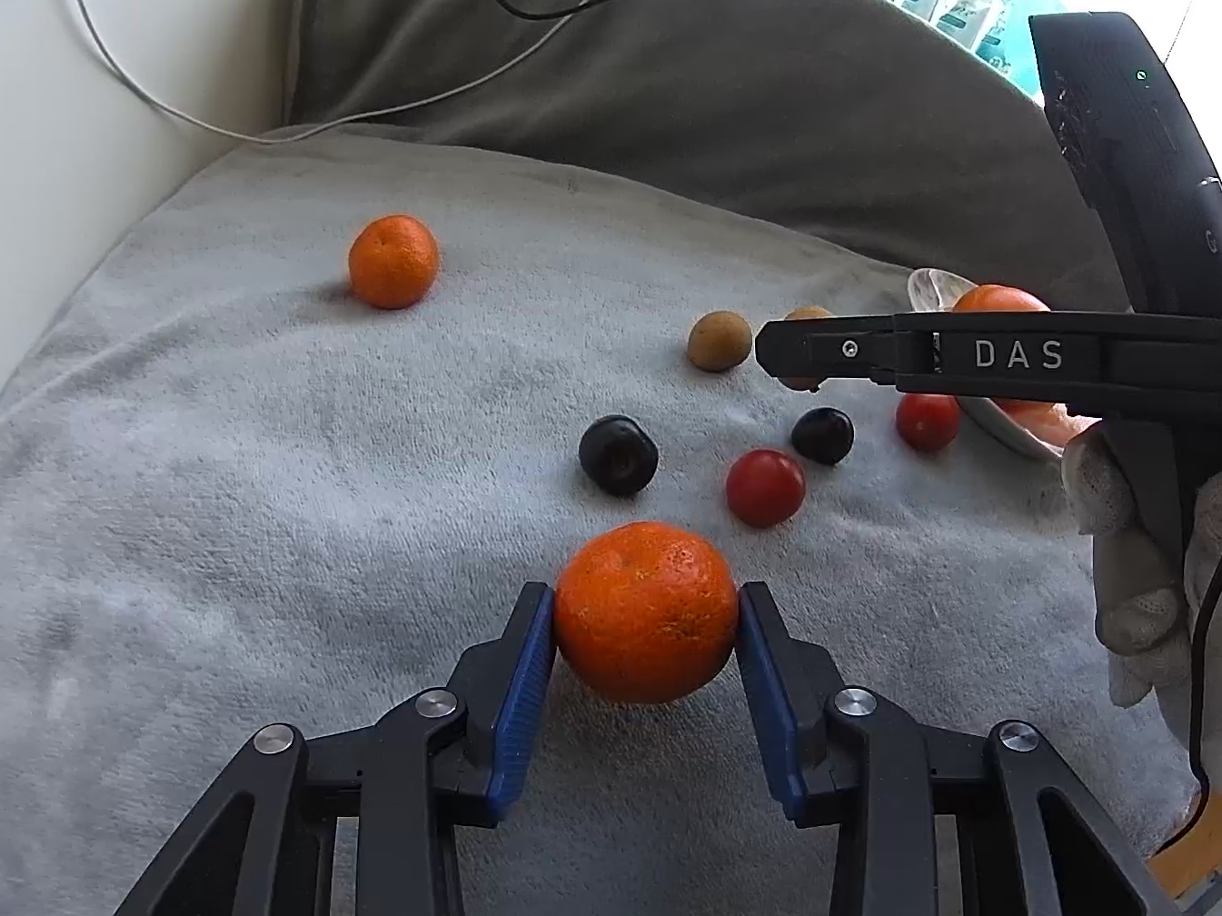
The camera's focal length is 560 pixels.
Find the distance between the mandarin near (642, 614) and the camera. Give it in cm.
10.1 centimetres
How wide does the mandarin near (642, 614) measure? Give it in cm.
3.7 centimetres
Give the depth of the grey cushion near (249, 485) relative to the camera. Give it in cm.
12.7 centimetres
